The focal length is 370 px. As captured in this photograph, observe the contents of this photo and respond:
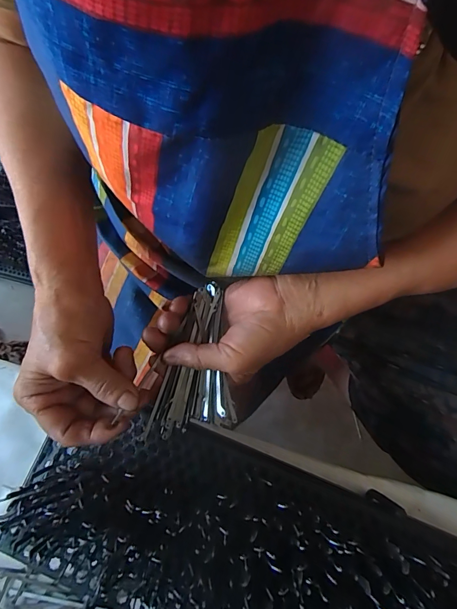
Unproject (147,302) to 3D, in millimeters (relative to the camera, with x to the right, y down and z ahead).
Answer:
(-92, -2, 419)

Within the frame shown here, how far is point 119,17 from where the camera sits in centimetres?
12.4

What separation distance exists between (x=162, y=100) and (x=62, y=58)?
0.04 metres

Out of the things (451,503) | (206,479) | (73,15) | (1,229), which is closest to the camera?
(73,15)

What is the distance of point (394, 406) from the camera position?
0.42 m

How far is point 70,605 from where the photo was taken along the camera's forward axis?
1.151 feet

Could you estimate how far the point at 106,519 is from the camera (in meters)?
0.30

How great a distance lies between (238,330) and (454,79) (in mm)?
193

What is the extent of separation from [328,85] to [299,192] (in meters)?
0.06

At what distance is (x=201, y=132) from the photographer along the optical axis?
0.17 metres

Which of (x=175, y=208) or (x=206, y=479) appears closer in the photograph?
(x=175, y=208)

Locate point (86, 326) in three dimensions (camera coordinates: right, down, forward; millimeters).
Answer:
(-102, 16, 268)

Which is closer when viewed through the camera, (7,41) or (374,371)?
(7,41)

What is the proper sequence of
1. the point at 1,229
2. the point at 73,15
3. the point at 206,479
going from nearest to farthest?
the point at 73,15 < the point at 206,479 < the point at 1,229

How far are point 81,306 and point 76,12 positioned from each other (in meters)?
0.19

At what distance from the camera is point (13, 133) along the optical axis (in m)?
0.28

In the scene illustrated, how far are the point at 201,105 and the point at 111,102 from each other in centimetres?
4.0

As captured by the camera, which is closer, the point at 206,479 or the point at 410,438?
the point at 206,479

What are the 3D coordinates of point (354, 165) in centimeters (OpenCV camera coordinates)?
(6.5, -7.2, 19.3)

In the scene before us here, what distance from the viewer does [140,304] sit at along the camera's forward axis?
418 mm

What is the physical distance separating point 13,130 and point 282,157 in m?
0.21

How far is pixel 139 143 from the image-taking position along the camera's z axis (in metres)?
0.18

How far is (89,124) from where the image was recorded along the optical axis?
180 millimetres
